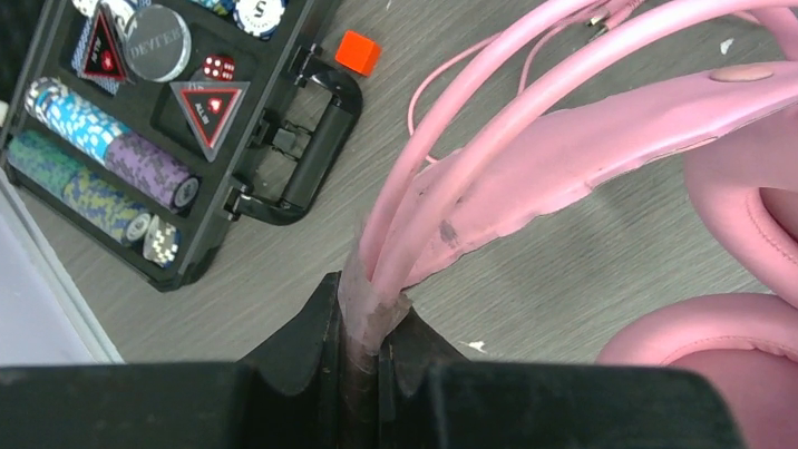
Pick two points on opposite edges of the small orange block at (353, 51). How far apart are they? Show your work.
Actual size: about 3.0 cm
Edge pixels: (340, 45), (375, 61)
Apparent size = sqrt((375 - 340)^2 + (61 - 45)^2) = 38 px
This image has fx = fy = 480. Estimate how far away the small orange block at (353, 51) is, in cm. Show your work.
Distance from the camera = focal length * actual size / apparent size = 480 * 3.0 / 38 = 37.9 cm
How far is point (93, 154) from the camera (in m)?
0.394
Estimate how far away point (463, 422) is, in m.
0.035
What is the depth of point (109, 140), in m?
0.388
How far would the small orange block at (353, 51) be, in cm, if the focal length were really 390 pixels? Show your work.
Distance from the camera = focal length * actual size / apparent size = 390 * 3.0 / 38 = 30.8 cm
